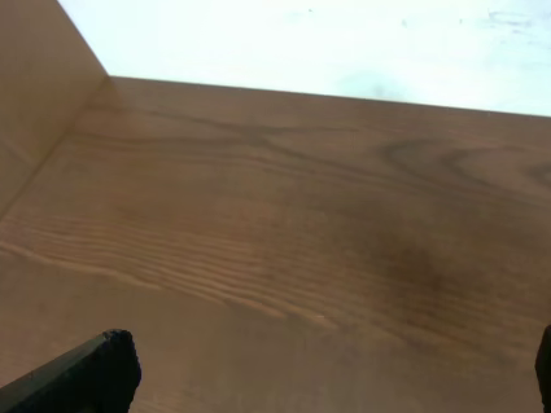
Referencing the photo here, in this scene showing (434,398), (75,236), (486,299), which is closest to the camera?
(434,398)

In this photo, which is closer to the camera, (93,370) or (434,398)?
(93,370)

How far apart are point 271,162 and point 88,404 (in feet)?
1.738

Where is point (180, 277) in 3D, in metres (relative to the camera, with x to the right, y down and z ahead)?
(-0.114, 0.087, 0.538)

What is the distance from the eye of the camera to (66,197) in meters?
0.653

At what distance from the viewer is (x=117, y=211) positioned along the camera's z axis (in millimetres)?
618

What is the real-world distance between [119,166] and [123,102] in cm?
14.4

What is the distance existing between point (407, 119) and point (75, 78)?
54.7 centimetres

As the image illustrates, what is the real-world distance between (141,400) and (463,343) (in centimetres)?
34.4

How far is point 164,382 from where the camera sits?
1.549 feet

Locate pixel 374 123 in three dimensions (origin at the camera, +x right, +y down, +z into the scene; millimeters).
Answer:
(144, -121, 601)

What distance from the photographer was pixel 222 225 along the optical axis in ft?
1.853

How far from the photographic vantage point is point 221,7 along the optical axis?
1.890 ft

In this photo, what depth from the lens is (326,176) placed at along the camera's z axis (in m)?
0.570

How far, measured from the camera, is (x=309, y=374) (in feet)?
1.444

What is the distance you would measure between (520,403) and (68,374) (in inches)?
17.08

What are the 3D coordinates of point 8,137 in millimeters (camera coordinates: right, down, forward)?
(-380, -99, 650)

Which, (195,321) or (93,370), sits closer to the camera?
(93,370)

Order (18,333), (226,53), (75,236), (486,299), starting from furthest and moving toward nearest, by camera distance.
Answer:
(226,53), (75,236), (18,333), (486,299)

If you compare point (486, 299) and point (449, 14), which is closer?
point (486, 299)

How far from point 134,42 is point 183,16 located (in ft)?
0.420

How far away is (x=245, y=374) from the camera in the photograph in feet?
1.496

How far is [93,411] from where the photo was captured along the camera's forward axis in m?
0.087
